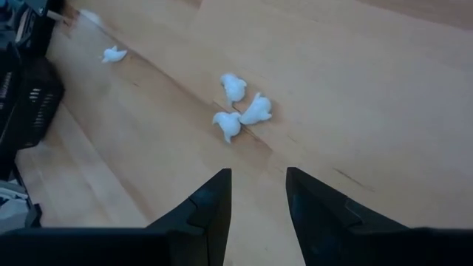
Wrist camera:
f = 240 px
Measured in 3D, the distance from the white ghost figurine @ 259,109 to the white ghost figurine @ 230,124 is 2.8 centimeters.
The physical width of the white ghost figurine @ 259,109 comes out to 1.6 centimeters.
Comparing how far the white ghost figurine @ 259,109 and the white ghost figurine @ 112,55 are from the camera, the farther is the white ghost figurine @ 112,55.
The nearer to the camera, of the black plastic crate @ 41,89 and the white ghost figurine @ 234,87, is the white ghost figurine.
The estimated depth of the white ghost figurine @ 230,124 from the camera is 18.6 centimeters.
